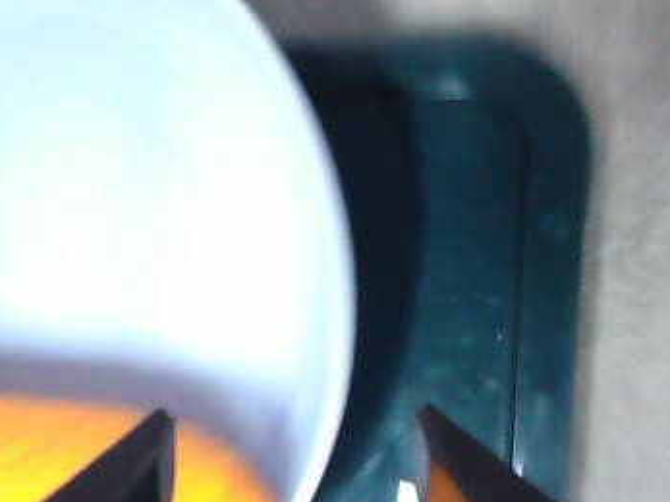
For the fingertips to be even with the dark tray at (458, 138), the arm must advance 8cm.
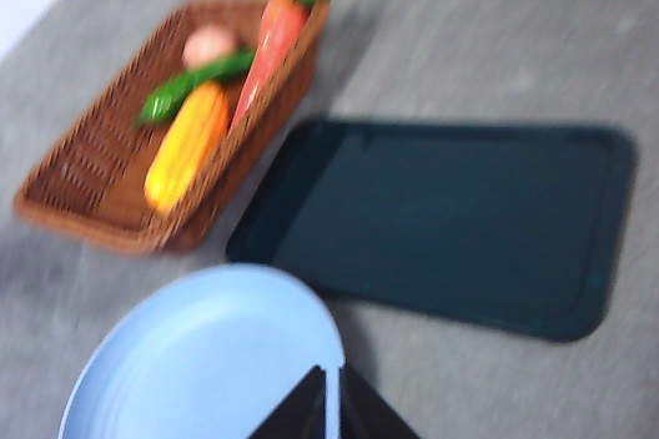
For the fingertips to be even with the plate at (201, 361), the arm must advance 23cm.
